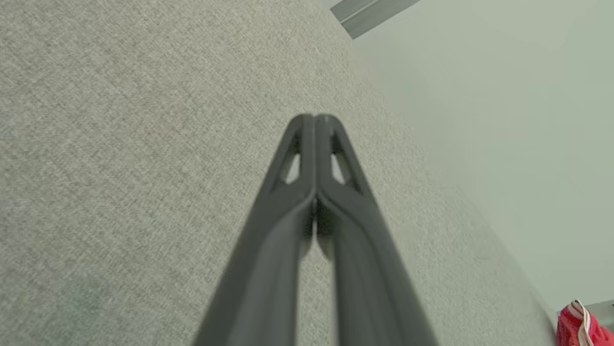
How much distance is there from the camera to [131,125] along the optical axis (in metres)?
0.18

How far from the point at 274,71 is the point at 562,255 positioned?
1041 mm

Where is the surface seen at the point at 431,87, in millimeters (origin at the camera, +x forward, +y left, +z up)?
(821, -242, 166)

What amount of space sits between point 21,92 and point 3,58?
0.049 feet

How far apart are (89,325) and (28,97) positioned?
8.5 cm

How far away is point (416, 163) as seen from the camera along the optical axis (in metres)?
0.42

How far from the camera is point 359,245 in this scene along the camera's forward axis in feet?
0.23

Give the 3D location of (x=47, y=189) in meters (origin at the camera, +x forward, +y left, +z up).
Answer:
(0.154, 0.092, -0.006)

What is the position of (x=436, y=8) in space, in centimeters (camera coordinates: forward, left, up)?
(71.2, -22.6, 28.4)

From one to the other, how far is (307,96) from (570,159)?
78.1cm

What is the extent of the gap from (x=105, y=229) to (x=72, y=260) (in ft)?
0.05

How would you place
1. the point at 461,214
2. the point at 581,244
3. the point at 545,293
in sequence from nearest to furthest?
the point at 461,214 < the point at 581,244 < the point at 545,293

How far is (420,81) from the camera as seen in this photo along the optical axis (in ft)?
2.68

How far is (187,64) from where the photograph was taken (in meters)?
0.22

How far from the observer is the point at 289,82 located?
290 mm

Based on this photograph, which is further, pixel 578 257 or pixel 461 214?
pixel 578 257

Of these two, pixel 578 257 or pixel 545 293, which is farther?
pixel 545 293

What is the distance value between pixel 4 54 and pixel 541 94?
0.84m

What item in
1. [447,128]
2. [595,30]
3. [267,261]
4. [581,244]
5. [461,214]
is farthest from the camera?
[581,244]

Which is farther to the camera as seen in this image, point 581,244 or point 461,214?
point 581,244

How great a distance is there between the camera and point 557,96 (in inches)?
30.80

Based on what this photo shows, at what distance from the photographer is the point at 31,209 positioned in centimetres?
14.8

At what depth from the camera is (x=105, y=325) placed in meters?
0.16
